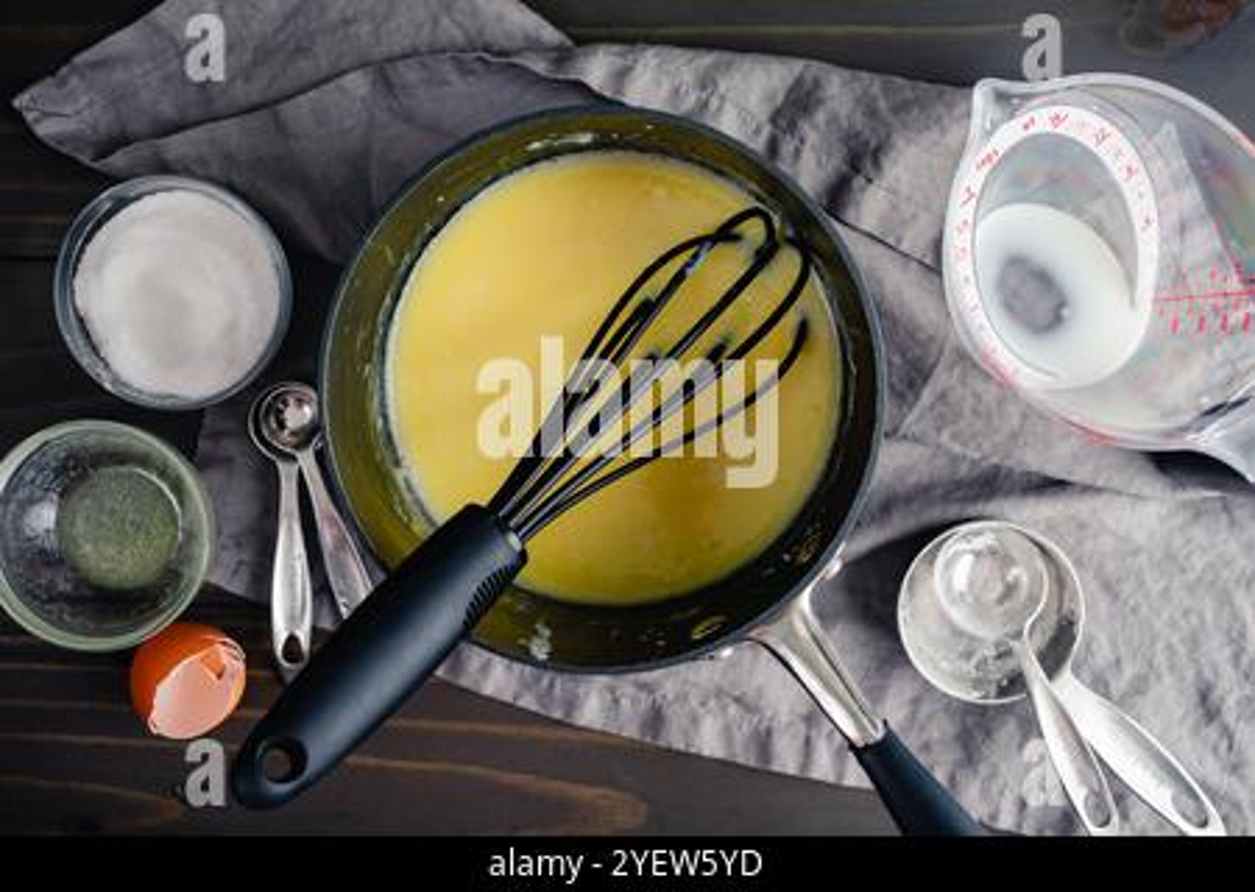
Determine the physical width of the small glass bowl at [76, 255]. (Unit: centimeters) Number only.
9
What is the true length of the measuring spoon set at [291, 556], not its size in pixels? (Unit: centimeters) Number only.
11
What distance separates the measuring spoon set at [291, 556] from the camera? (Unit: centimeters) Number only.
87
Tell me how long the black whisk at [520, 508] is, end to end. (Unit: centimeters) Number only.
25
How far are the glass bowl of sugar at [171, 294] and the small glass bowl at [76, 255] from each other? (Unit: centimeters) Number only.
4
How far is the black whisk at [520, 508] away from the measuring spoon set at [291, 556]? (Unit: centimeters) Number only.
13
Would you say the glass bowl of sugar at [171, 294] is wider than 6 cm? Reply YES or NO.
YES
